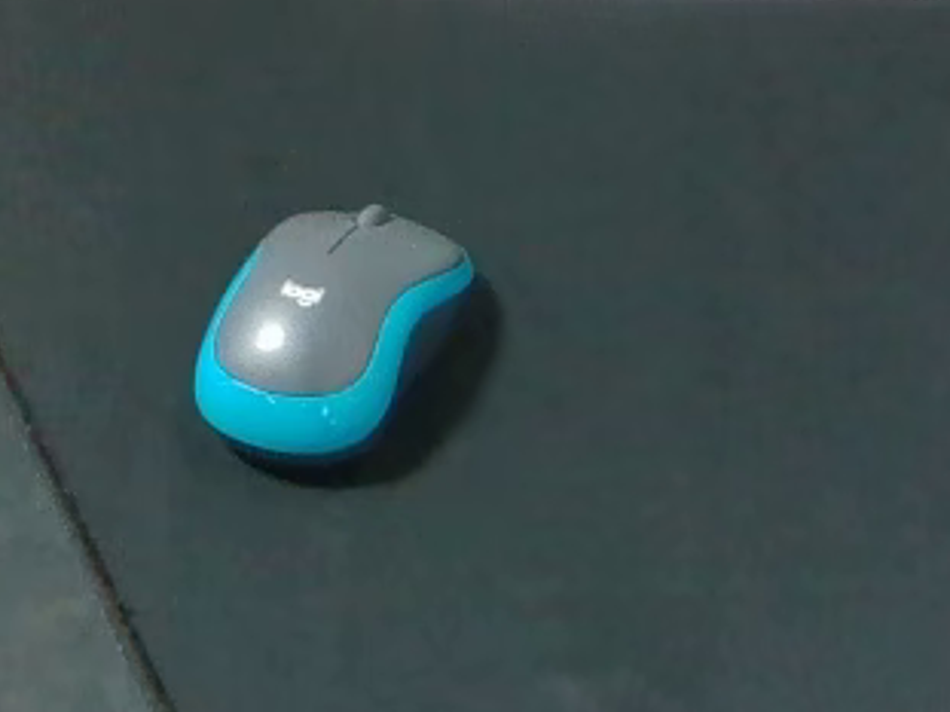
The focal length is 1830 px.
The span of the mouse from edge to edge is 6 centimeters.
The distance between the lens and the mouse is 49 centimeters.
